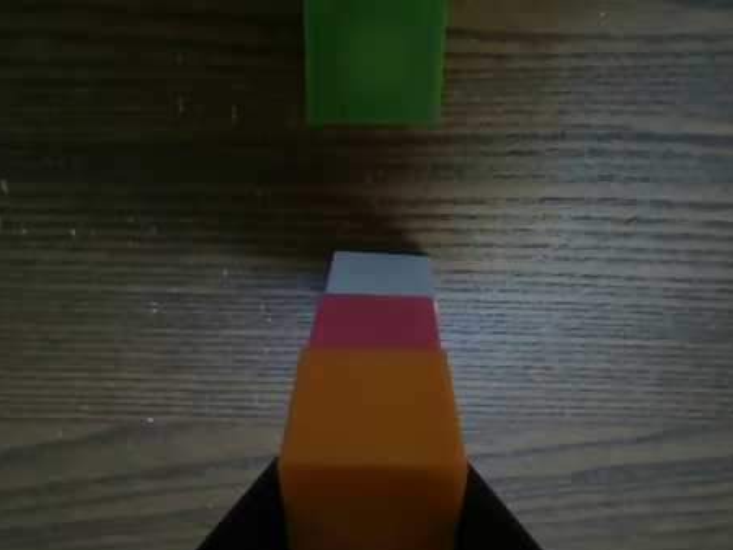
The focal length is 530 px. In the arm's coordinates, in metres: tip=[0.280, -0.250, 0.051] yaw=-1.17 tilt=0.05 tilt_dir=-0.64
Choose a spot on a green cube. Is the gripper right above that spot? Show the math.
Green cube: at (373, 38)
Where the gripper would land: (364, 490)
Error right in the image ≈ 0.002 m
Error up in the image ≈ 0.075 m
Image right, in the arm's axes = (cos(yaw), sin(yaw)) = (cos(-1.17), sin(-1.17)) = (0.390, -0.921)
Image up, in the arm's axes = (-sin(yaw), cos(yaw)) = (0.921, 0.390)
Move = error right × image right + error up × image up = 0.002 × (0.390, -0.921) + 0.075 × (0.921, 0.390) = (0.070, 0.027) m
Target = tip + move = (0.280, -0.250) + (0.070, 0.027) = (0.350, -0.223) m
Distance to move = √(0.070² + 0.027²) = 0.075 m
Lined up (within 0.02 m)? 0.075 ≥ 0.02, so no
